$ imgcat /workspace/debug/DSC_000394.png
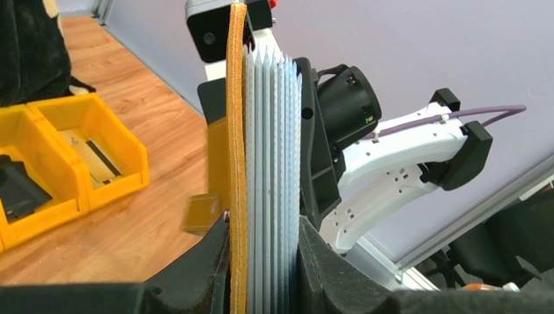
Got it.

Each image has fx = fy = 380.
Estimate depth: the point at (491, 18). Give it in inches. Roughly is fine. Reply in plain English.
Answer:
The point at (491, 18) lies at roughly 28 inches from the camera.
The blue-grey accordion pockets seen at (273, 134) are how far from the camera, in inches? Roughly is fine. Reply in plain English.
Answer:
The camera sees the blue-grey accordion pockets seen at (273, 134) at a depth of 4 inches.
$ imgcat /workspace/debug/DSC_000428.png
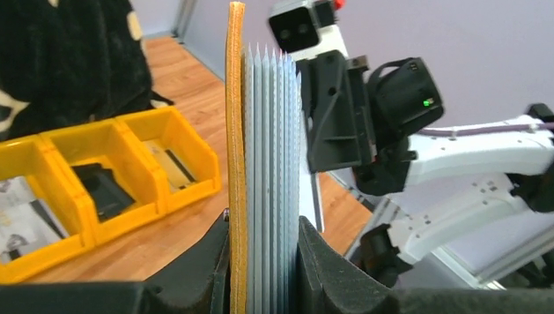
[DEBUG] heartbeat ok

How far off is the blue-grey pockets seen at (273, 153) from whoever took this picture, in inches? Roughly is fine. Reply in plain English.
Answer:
Relative to the camera, the blue-grey pockets seen at (273, 153) sit at a depth of 4 inches.
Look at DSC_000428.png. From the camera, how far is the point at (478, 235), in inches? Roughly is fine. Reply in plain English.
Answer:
Looking through the camera, the point at (478, 235) is about 34 inches away.
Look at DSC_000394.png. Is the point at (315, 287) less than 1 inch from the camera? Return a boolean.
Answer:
false
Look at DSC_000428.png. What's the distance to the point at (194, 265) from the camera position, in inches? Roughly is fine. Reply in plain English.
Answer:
Looking through the camera, the point at (194, 265) is about 4 inches away.
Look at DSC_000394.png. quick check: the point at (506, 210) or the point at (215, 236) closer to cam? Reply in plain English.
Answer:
Depth-wise, of the point at (506, 210) and the point at (215, 236), the nearer is the point at (215, 236).
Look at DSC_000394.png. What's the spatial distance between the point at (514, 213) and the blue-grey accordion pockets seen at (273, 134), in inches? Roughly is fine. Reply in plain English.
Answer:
The straight-line distance between the point at (514, 213) and the blue-grey accordion pockets seen at (273, 134) is 116 inches.
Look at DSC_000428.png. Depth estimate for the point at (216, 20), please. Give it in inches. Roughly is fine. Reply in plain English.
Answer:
The point at (216, 20) is at a depth of 40 inches.
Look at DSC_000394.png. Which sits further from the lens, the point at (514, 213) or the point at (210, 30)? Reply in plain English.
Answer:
Of the point at (210, 30) and the point at (514, 213), the more distant from the viewpoint is the point at (514, 213).
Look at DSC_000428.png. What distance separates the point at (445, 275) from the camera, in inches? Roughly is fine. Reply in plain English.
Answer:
From the look of it, the point at (445, 275) is 34 inches from the camera.
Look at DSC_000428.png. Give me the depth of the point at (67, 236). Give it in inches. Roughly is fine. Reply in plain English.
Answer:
The z-distance from the camera to the point at (67, 236) is 21 inches.
